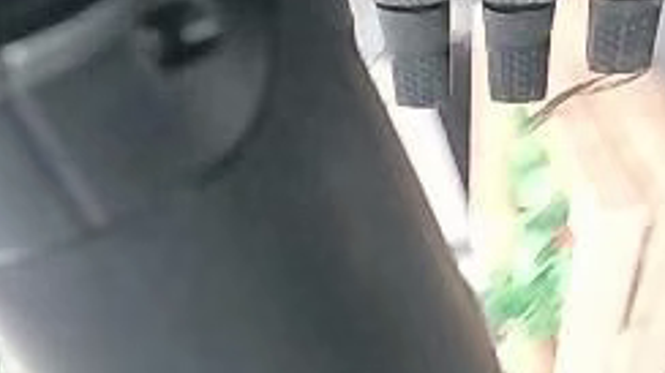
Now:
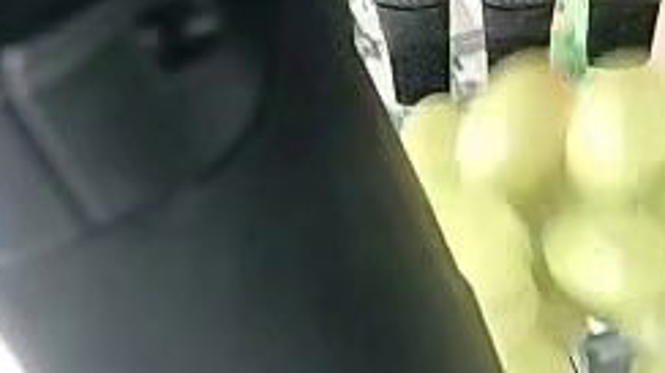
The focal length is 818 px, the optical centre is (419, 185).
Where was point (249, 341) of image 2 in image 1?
on the gripper
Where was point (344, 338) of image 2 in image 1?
on the gripper
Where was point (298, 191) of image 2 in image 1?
on the gripper
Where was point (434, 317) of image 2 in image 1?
on the gripper
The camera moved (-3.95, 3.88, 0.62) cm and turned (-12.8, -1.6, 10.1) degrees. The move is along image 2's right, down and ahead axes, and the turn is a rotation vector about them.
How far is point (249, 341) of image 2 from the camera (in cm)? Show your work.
Same point in image 1: it moves with the camera, so can't triangulate
Depth by eye ≈ 6.5 cm
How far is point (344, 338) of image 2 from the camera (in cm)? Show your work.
Same point in image 1: it moves with the camera, so can't triangulate
Depth by eye ≈ 6.9 cm
